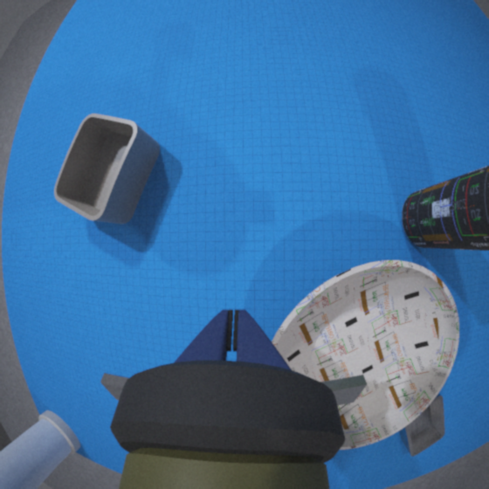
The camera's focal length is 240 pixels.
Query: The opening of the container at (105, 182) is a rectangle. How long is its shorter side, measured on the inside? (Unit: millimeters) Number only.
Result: 69
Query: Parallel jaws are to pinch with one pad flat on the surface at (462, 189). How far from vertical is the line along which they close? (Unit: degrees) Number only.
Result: 90
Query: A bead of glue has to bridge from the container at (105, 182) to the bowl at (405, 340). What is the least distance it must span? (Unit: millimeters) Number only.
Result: 158
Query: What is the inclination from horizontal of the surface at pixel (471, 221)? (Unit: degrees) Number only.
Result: 90
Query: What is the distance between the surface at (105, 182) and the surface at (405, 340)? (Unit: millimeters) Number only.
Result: 332
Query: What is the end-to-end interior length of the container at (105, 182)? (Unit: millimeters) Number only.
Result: 81
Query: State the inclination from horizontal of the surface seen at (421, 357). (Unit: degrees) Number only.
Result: 38
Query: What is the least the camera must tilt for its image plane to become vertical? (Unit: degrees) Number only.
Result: 84
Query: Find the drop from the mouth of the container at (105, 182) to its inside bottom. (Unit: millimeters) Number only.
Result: 40
